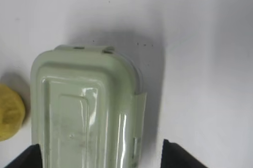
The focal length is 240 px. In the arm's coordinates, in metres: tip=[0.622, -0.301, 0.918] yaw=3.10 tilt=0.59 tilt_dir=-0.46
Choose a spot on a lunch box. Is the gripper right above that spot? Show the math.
Lunch box: at (85, 126)
Going straight down, the gripper lands at: (167, 116)
Offset right in the picture ≈ -0.049 m
Offset up in the picture ≈ -0.003 m
Picture right, in the arm's axes = (cos(yaw), sin(yaw)) = (cos(3.10), sin(3.10)) = (-0.999, 0.042)
Picture up, in the arm's axes = (-sin(yaw), cos(yaw)) = (-0.042, -0.999)
Move = offset right × picture right + offset up × picture up = -0.049 × (-0.999, 0.042) + (-0.003) × (-0.042, -0.999) = (0.049, 0.001) m
New position = tip + move = (0.622, -0.301) + (0.049, 0.001) = (0.671, -0.300) m
Length of the move = √(0.049² + 0.001²) = 0.049 m
Lined up (within 0.02 m)? 0.049 ≥ 0.02, so no
